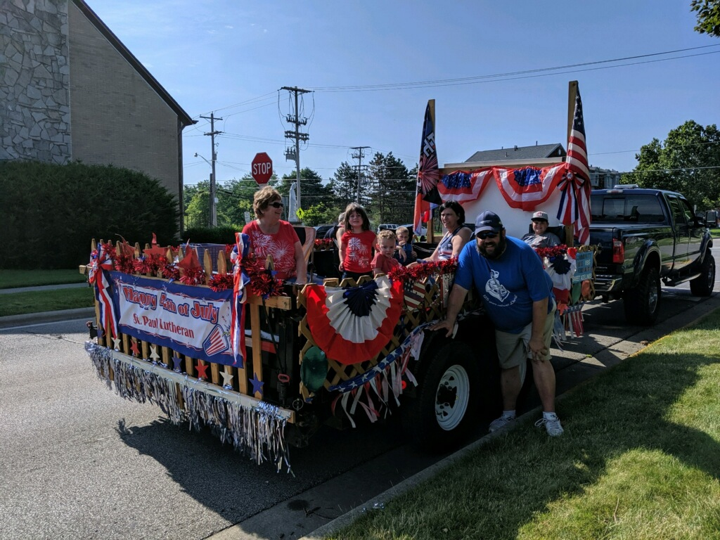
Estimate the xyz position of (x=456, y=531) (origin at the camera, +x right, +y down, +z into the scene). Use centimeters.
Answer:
(50, 135, 286)

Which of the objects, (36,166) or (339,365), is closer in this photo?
(339,365)

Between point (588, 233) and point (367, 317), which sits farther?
point (588, 233)

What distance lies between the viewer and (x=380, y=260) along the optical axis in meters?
5.70

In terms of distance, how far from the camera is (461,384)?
4.43 m

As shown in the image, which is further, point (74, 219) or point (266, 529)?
point (74, 219)

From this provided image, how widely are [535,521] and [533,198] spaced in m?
4.95

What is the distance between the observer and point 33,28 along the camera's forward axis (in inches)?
769

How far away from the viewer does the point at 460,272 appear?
430 cm

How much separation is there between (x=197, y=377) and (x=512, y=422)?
8.16ft

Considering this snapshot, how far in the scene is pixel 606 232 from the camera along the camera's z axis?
806 cm

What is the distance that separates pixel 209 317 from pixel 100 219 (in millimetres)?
15813

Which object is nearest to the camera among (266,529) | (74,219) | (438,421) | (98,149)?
(266,529)

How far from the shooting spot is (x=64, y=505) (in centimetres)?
344

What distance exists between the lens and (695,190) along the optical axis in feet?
159

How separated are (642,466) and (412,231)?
6.66 m

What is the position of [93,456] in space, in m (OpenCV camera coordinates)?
(-1.99, 1.39, 4.14)

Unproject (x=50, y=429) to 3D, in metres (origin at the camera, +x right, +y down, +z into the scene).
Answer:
(-2.59, 1.33, 4.64)

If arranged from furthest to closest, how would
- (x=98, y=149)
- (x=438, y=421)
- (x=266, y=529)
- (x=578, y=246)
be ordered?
(x=98, y=149) > (x=578, y=246) > (x=438, y=421) > (x=266, y=529)

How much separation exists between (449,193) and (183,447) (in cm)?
508

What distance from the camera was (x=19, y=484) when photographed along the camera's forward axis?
12.1ft

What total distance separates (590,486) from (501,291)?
153cm

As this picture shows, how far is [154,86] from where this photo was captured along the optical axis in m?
22.7
